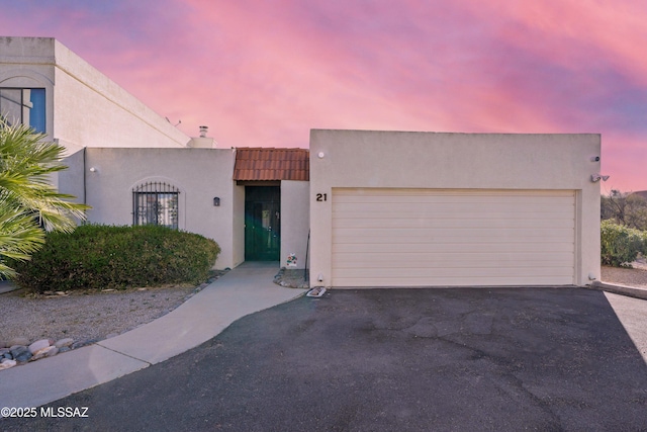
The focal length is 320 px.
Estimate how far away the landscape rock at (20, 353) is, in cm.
402.7
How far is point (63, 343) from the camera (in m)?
4.373
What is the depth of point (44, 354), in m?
4.078
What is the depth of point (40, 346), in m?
4.201
